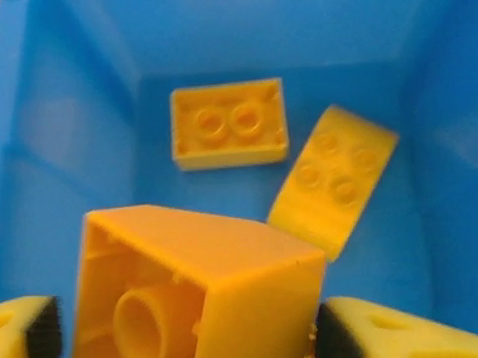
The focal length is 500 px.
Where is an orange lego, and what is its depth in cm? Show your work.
Position in the image: (228, 124)
Edges: (171, 131), (286, 119)
Size in pixels = sqrt((286 - 171)^2 + (131 - 119)^2) = 116 px
Real size: about 4.9 cm
Distance = focal length * real size / size in pixels = 500 * 4.9 / 116 = 21.1 cm
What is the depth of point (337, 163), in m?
0.204
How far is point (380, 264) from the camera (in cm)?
20.3
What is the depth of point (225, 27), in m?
0.209
